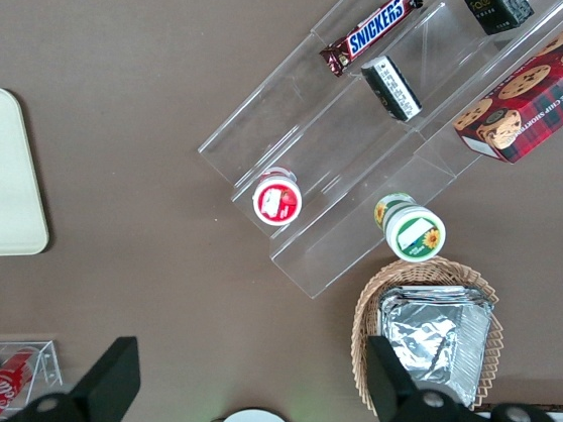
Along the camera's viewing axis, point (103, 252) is 62 cm out.
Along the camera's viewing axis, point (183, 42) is 53 cm out.
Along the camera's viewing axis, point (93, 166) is 58 cm out.
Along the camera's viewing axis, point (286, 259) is 53 cm out.
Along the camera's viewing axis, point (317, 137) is 57 cm out.
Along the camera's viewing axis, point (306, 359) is 68 cm out.
